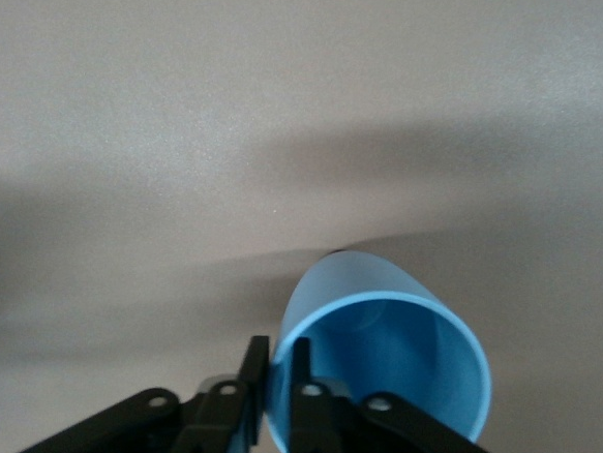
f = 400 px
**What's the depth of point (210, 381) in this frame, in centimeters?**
12.8 cm.

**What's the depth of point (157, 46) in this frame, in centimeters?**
21.3 cm.

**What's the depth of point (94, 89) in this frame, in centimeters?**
21.8 cm.

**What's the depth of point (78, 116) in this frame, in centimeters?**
22.1 cm.

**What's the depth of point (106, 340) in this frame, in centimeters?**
24.7 cm.

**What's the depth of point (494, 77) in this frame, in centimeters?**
21.3 cm.

